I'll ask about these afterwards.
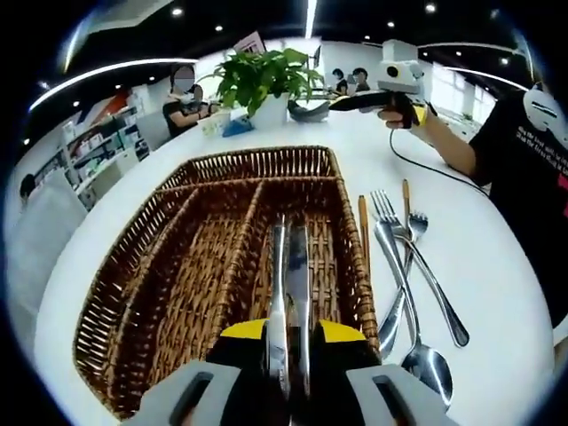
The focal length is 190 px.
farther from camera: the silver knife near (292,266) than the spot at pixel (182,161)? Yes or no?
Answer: no
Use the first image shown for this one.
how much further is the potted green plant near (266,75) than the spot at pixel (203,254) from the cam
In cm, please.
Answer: 22.7 cm
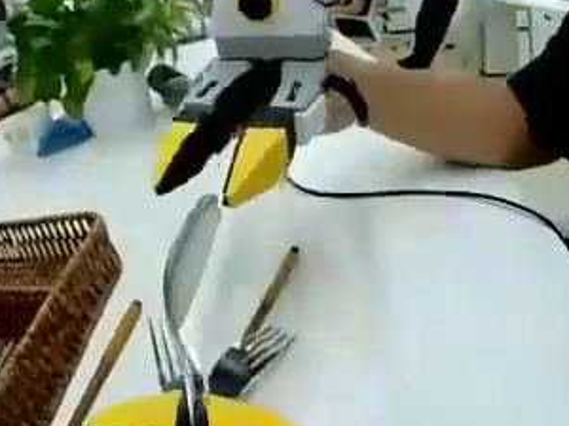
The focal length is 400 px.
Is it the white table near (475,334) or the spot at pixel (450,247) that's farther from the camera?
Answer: the spot at pixel (450,247)
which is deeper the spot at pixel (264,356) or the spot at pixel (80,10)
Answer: the spot at pixel (80,10)
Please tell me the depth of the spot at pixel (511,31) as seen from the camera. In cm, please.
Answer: 265.4 cm
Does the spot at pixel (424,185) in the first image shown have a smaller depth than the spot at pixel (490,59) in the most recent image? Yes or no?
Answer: yes
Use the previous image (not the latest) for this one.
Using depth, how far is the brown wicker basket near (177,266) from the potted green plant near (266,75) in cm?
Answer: 55.1 cm
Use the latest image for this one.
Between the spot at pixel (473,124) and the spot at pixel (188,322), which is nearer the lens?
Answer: the spot at pixel (188,322)
